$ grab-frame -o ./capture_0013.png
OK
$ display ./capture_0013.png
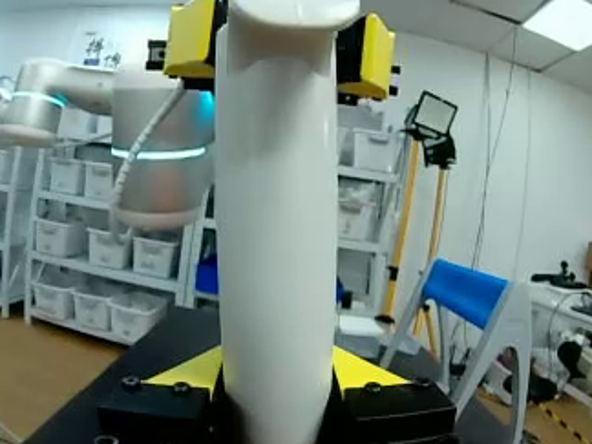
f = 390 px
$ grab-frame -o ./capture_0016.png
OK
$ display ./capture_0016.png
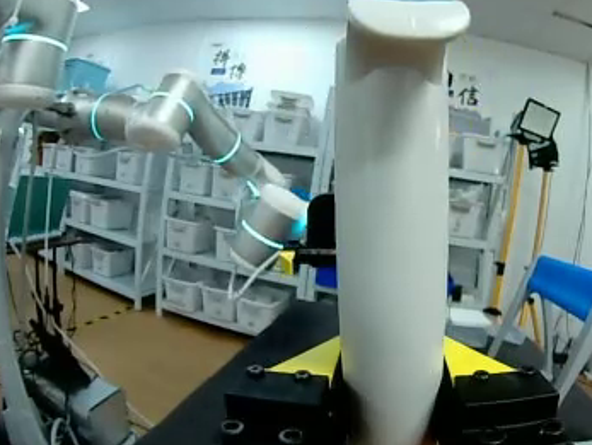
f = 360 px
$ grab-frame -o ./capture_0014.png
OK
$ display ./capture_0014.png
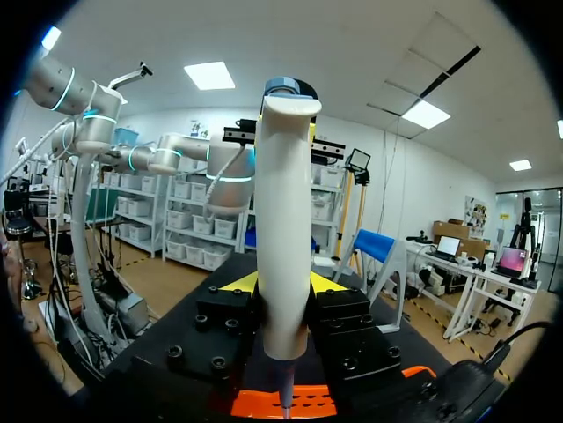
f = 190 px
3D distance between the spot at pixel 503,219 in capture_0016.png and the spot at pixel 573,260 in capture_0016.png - 1.0 m
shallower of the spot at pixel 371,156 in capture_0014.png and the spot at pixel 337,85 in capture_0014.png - The spot at pixel 337,85 in capture_0014.png
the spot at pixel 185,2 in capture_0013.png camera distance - 2.7 m
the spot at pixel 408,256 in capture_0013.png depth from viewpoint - 2.7 m
